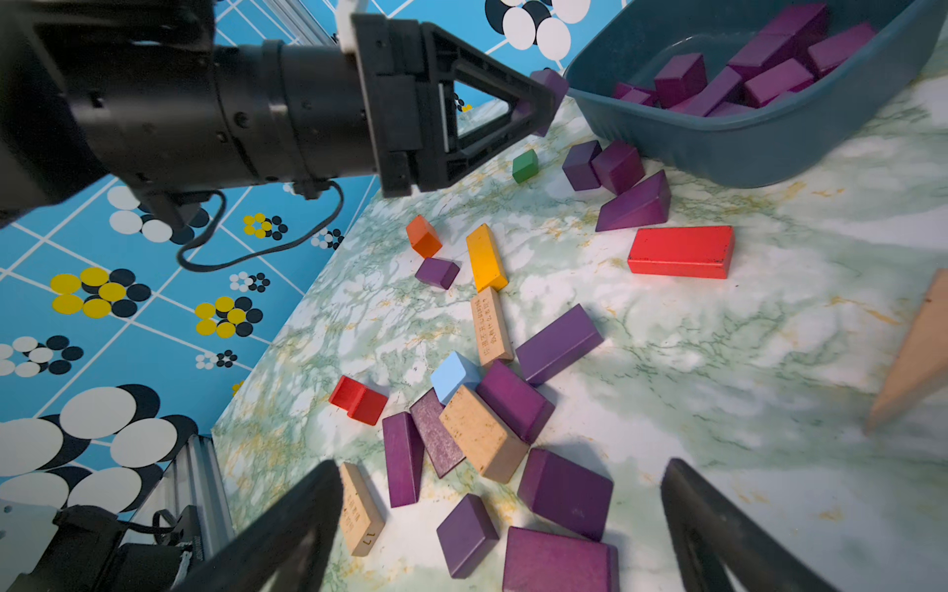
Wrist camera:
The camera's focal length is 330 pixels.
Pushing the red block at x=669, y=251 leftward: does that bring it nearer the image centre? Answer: yes
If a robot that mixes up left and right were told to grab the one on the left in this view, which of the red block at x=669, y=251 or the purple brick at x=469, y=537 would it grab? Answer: the red block
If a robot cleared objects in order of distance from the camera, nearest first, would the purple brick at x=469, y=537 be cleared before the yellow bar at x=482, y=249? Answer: yes
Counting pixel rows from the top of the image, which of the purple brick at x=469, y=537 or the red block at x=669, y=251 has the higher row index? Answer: the purple brick
